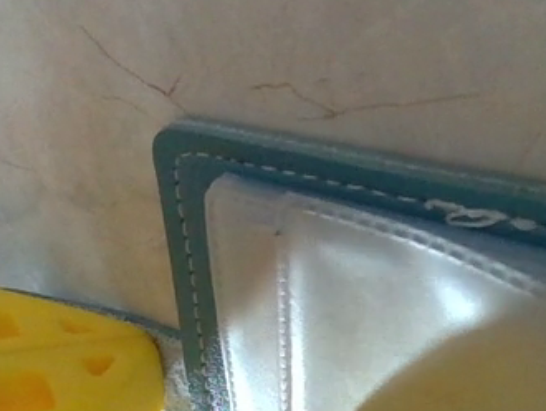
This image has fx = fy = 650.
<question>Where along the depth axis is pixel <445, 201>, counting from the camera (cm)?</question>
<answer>6.8</answer>
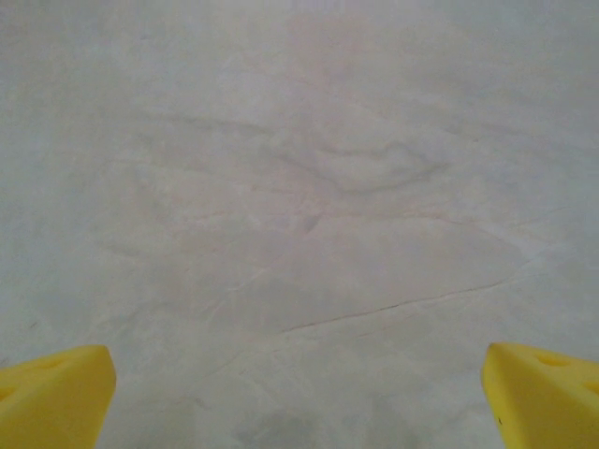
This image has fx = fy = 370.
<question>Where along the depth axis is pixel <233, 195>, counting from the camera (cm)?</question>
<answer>18.1</answer>
